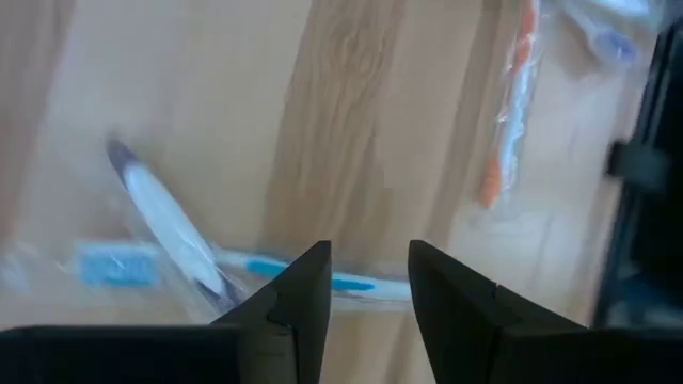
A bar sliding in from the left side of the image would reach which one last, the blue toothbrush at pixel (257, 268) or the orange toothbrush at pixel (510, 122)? the orange toothbrush
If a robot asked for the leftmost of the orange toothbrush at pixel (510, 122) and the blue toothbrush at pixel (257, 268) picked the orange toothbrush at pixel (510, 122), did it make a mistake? yes
